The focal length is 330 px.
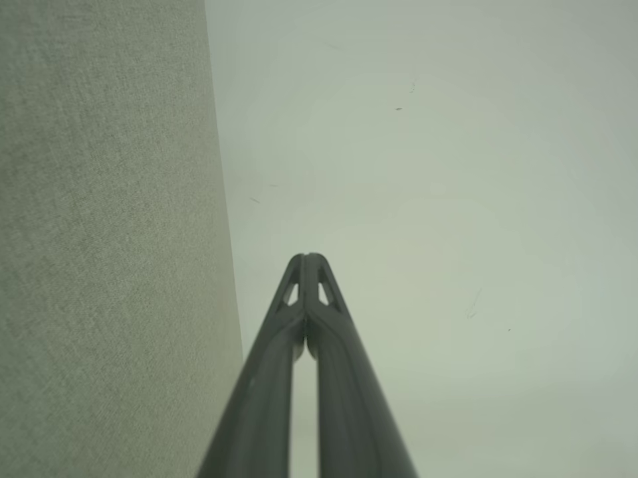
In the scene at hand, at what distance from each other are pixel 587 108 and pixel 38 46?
1.780 ft

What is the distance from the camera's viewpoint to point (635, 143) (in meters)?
0.444

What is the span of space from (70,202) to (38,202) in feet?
0.044

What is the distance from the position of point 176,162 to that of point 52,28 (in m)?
0.096

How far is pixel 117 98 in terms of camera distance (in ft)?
0.445

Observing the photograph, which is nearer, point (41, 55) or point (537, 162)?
point (41, 55)

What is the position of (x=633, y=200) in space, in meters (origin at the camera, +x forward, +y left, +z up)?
(0.479, -0.459, 0.057)

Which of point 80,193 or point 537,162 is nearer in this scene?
point 80,193

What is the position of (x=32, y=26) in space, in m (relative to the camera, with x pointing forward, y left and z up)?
(0.095, 0.095, 0.071)

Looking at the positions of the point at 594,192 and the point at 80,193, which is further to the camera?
the point at 594,192

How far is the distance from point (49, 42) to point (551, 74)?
493 mm

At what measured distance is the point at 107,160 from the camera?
135mm

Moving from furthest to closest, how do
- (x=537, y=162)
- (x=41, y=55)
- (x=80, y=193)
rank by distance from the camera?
(x=537, y=162), (x=80, y=193), (x=41, y=55)

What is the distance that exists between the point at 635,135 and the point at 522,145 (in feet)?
0.566

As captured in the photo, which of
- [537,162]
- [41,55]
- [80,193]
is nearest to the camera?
[41,55]

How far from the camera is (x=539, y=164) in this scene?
0.433 meters

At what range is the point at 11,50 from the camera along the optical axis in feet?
0.298

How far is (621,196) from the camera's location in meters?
0.474

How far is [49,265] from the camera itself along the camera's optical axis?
0.121m

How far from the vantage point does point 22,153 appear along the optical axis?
99 millimetres

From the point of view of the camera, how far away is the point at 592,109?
41.2cm

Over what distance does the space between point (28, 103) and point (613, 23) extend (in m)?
0.576

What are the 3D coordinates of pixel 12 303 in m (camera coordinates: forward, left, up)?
(0.109, 0.112, -0.024)
